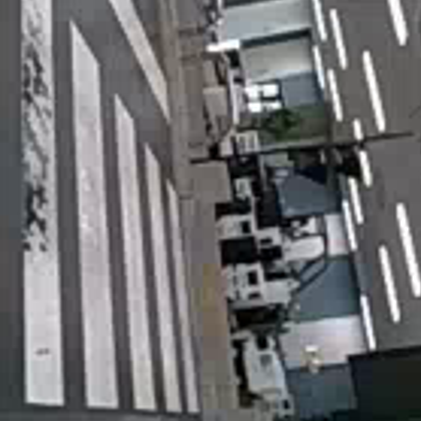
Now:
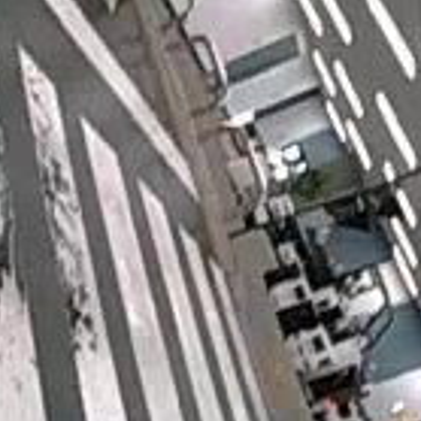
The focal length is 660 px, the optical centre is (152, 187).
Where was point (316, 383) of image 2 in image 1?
[242, 312]
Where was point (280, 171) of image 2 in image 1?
[254, 104]
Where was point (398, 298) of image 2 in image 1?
[337, 249]
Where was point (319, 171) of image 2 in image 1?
[292, 111]
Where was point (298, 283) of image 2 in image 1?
[246, 218]
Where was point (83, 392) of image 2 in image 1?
[26, 289]
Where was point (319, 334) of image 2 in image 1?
[255, 270]
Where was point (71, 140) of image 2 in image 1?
[57, 45]
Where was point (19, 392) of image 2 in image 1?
out of view
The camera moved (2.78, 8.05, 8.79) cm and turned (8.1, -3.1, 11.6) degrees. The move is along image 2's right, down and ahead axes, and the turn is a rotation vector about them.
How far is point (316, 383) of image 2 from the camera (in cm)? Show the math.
Match in image 1: (242, 312)
Lens distortion: small
With the camera's turn undone = (242, 312) rotated by (-8.1, 3.1, -11.6) degrees = (317, 387)
Parallax in y = 387 − 383 = 4 px, too small to triangulate
Depth by eye ≈ 971.6 cm
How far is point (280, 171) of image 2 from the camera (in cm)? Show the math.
Match in image 1: (254, 104)
Lens distortion: small
With the camera's turn undone = (254, 104) rotated by (-8.1, 3.1, -11.6) degrees = (280, 174)
Parallax in y = 174 − 171 = 3 px, too small to triangulate
Depth by eye ≈ 987.1 cm
